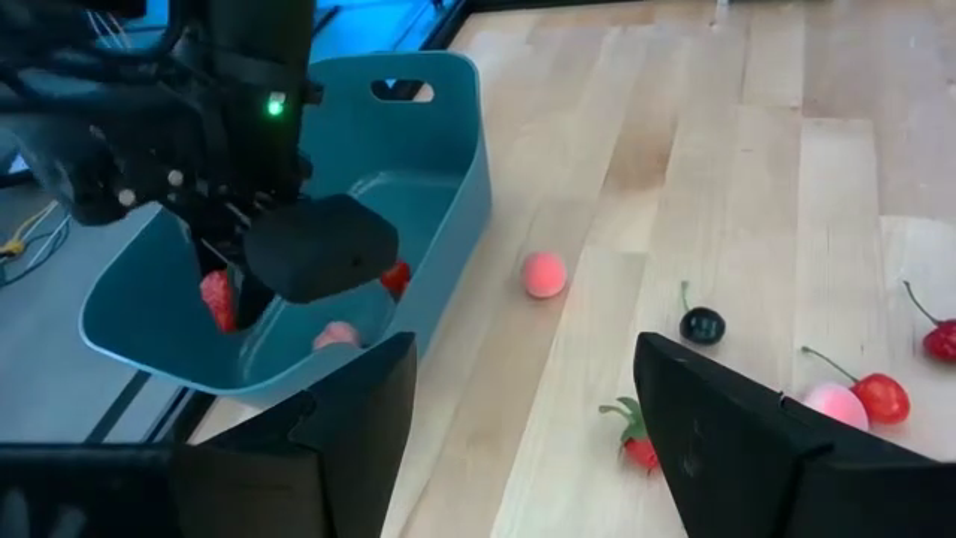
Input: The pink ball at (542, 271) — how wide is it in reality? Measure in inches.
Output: Approximately 1.2in.
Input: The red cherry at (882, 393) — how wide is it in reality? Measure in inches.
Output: Approximately 0.8in.
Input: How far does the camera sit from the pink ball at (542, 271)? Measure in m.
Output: Approximately 0.340m.
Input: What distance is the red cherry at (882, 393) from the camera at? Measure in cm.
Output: Approximately 24.2cm.
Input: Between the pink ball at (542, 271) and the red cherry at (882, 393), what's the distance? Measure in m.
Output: Approximately 0.197m.
